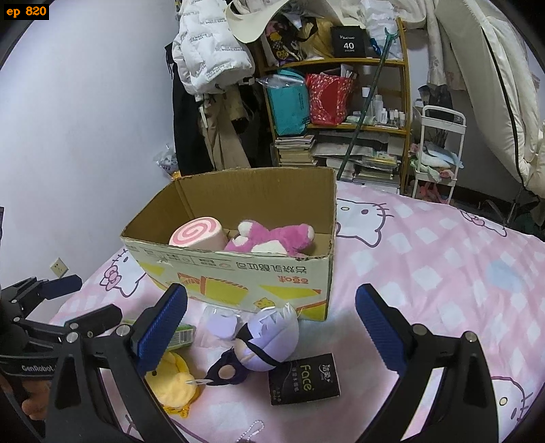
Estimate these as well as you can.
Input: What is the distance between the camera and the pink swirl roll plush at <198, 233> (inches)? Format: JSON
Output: {"result_in": 10.7}
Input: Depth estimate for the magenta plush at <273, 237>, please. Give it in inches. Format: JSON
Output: {"result_in": 10.0}
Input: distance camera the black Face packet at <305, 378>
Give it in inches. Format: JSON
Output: {"result_in": 6.1}
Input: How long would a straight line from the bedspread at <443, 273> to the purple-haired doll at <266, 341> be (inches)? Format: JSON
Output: {"result_in": 9.9}
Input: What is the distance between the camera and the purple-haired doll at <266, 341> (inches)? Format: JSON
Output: {"result_in": 5.8}
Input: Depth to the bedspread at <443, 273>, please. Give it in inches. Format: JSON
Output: {"result_in": 8.4}
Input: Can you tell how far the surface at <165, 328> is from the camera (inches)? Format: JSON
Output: {"result_in": 3.0}
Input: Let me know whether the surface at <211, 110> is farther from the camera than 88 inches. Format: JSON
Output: {"result": false}
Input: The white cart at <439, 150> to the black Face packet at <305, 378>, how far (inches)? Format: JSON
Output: {"result_in": 39.7}
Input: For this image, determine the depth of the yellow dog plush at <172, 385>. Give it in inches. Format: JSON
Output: {"result_in": 5.6}
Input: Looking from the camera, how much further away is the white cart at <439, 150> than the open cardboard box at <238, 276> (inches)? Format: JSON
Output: {"result_in": 19.3}
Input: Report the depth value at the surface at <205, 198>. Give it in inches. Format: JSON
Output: {"result_in": 12.6}
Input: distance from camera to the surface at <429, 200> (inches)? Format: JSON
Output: {"result_in": 32.6}
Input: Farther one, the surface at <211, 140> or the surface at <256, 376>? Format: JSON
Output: {"result": "surface at <211, 140>"}
